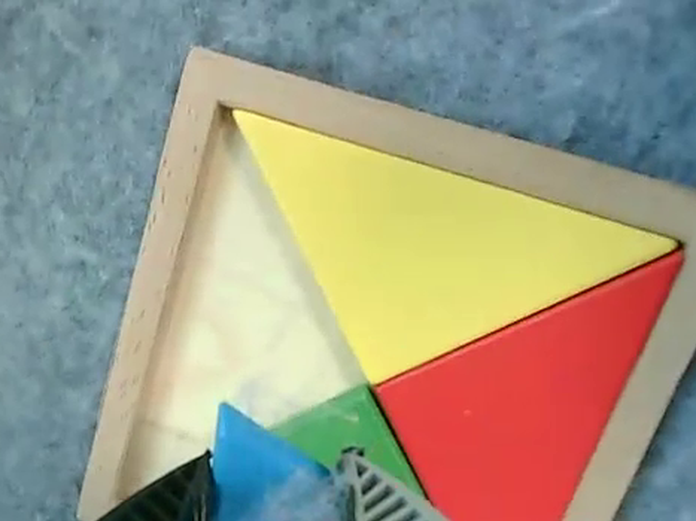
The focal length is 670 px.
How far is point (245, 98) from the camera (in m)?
0.145
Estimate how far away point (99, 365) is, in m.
0.178
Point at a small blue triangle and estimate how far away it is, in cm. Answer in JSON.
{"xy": [269, 483], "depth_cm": 12.2}
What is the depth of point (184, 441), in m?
0.175
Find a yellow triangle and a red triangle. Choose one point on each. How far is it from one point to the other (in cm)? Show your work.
Yellow triangle: at (428, 256), depth ≈ 14.3 cm
Red triangle: at (497, 420), depth ≈ 14.8 cm
Difference in the image plane ≈ 3.9 cm
Depth difference = 14.8 - 14.3 = 0.5 cm
Distance = √(difference in the image plane² + depth difference²) = √(3.9² + 0.5²) = 3.9 cm
